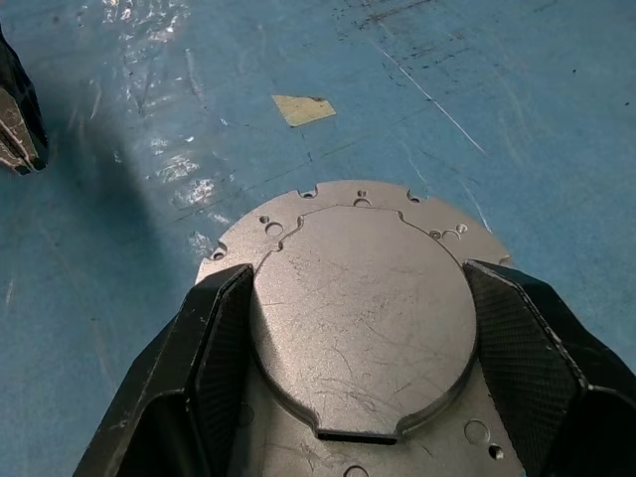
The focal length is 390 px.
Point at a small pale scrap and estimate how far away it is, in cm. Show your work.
Position in the image: (299, 109)
Edges: (280, 111), (335, 111)
Size in the image = 335 - 280 = 55 px
Real size ≈ 2.8 cm
Depth = focal length × real size / size in the image = 390 × 2.8 / 55 = 19.9 cm
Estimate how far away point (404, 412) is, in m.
0.077
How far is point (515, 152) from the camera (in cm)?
17.0
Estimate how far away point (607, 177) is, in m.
0.157
